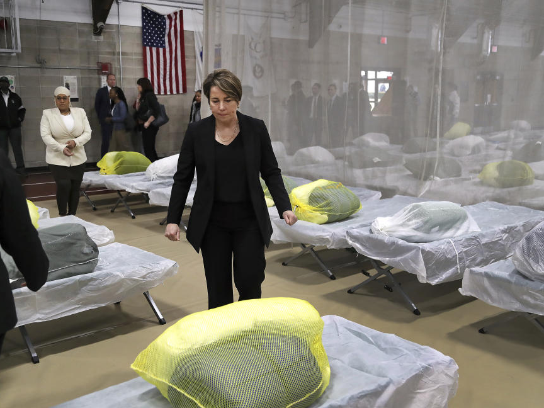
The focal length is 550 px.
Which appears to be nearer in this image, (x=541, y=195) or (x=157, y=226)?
(x=541, y=195)

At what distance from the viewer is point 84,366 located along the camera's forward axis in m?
2.61

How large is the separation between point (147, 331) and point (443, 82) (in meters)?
3.07

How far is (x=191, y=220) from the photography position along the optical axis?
2.21 meters

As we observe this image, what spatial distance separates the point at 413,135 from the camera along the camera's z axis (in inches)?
188

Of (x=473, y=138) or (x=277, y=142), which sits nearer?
(x=473, y=138)

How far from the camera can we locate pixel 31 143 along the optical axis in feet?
28.9

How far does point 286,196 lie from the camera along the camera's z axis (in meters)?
2.33

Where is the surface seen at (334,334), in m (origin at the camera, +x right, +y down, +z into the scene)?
(0.24, 0.50, 2.12)

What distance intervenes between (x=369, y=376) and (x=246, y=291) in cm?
69

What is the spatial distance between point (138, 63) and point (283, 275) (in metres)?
6.91

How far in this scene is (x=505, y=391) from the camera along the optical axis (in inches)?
90.4

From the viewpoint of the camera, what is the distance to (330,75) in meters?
5.36

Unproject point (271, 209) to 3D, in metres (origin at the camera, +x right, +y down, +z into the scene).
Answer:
(-0.01, 0.04, 4.29)

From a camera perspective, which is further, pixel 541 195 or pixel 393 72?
pixel 393 72

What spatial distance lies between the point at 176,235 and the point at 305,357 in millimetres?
783

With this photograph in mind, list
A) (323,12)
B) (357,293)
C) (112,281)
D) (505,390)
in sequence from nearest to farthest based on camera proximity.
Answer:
(505,390), (112,281), (357,293), (323,12)

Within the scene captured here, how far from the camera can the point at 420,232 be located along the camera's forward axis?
10.4 feet

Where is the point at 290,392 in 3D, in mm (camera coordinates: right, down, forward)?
(54, 550, 1594)

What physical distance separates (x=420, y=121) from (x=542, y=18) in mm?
1220

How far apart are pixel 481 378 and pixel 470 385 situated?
96 mm

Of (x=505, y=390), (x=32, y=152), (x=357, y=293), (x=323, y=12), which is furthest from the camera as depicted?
(x=32, y=152)

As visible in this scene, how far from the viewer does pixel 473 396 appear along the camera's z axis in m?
2.25
